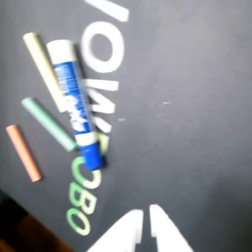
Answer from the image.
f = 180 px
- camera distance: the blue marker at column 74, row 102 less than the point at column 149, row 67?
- no
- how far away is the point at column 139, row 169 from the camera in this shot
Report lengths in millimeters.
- approx. 170 mm
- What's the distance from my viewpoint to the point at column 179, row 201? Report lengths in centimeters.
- approx. 15.7 cm
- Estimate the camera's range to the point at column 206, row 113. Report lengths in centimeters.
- approx. 12.6 cm
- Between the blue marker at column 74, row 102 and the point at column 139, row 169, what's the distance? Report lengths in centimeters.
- approx. 8.5 cm
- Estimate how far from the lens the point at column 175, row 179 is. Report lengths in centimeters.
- approx. 15.4 cm
